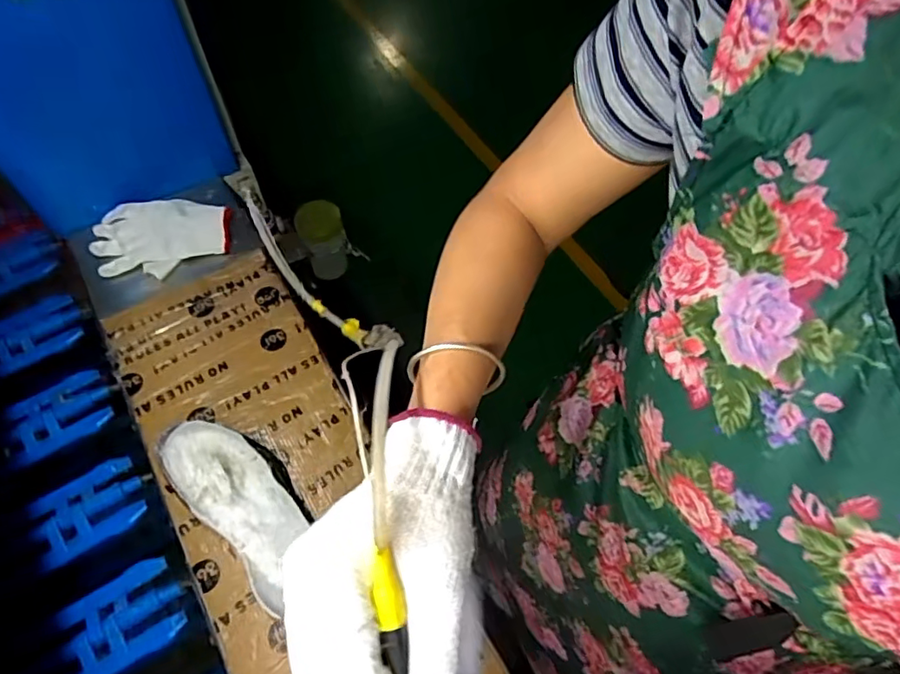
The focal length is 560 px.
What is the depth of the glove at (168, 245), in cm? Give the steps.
Endpoints: (89, 244), (230, 244)
True size ≈ 20.4 cm
Apparent size = 230 - 89 = 141 px
Depth = focal length × true size / apparent size = 560 × 20.4 / 141 = 81.0 cm
